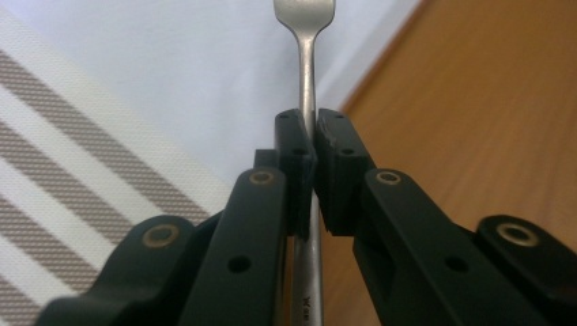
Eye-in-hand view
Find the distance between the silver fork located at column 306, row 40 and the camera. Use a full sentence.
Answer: From where the picture was taken, the silver fork located at column 306, row 40 is about 0.12 metres away.
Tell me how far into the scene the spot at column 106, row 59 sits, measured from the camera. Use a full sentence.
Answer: Along the camera's viewing axis, the spot at column 106, row 59 is 0.13 metres out.
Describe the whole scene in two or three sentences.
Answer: Two black gripper fingers are closed around the handle of a silver fork, whose head points towards the top of the picture. Below it on the left is a pale surface with a section of grey-brown and white stripes. On the right is a plain orange-brown surface that looks like wood.
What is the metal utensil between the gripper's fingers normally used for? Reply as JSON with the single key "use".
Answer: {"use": "picking up and eating food"}
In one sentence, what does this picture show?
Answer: A black two-fingered gripper is holding a silver metal fork by its handle.
